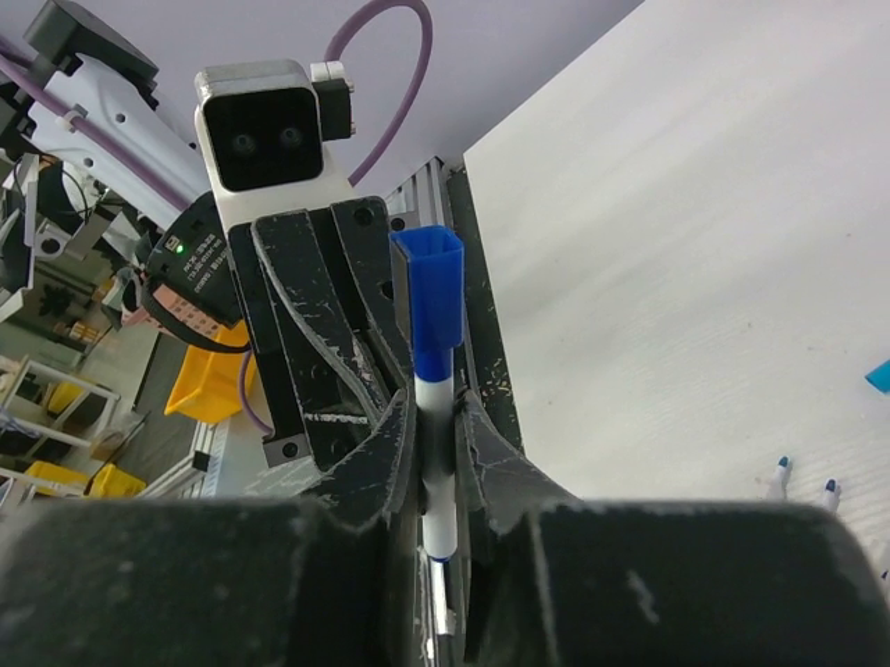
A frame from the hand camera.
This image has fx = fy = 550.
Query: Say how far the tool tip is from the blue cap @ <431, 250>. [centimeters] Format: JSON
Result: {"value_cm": 5.7}
